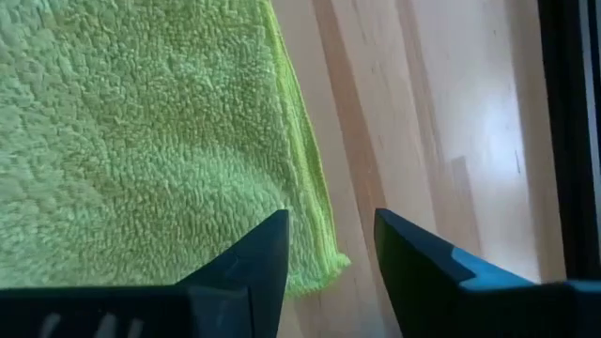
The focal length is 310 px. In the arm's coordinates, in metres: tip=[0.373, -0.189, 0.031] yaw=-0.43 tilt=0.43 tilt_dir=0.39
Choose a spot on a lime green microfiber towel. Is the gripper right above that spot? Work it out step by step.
Lime green microfiber towel: at (160, 148)
Going straight down, the gripper lands at: (305, 206)
Error right in the image ≈ -0.063 m
Error up in the image ≈ 0.026 m
Image right, in the arm's axes = (cos(yaw), sin(yaw)) = (cos(-0.43), sin(-0.43)) = (0.909, -0.417)
Image up, in the arm's axes = (-sin(yaw), cos(yaw)) = (0.417, 0.909)
Move = error right · image right + error up · image up = -0.063 · (0.909, -0.417) + 0.026 · (0.417, 0.909) = (-0.046, 0.050) m
Target = tip + move = (0.373, -0.189) + (-0.046, 0.050) = (0.327, -0.139) m
Distance to move = √((-0.046)² + 0.050²) = 0.068 m
Lined up (within 0.02 m)? 0.068 ≥ 0.02, so no
